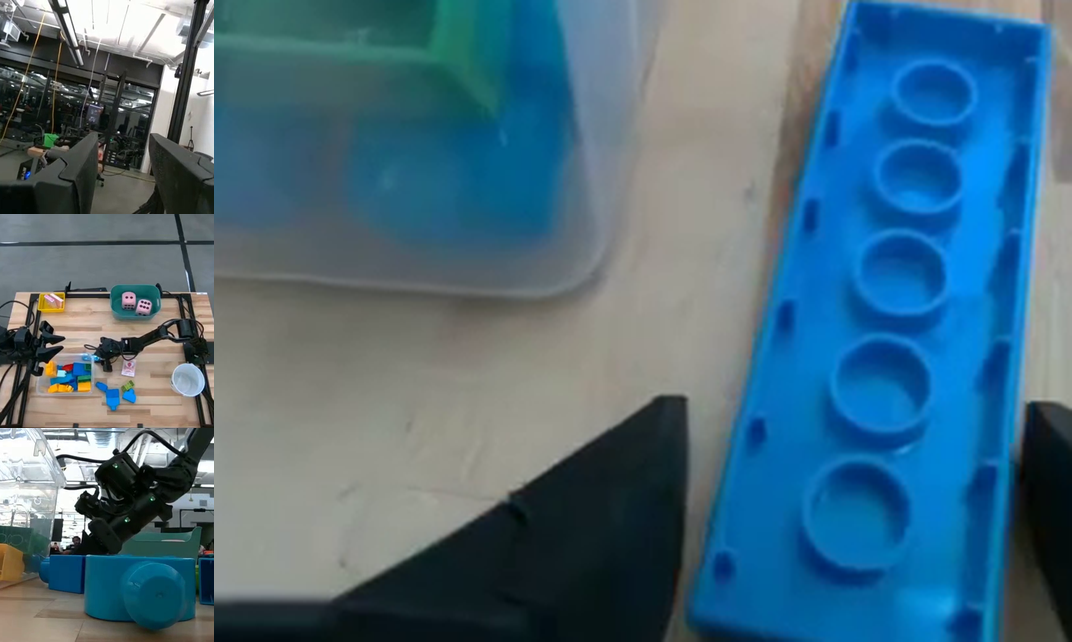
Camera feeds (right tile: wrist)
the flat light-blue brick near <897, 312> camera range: 9.7 centimetres.
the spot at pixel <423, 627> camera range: 4.6 centimetres.
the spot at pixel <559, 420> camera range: 11.1 centimetres.
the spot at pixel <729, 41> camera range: 13.7 centimetres.
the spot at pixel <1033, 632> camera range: 9.1 centimetres.
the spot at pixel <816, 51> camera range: 13.3 centimetres.
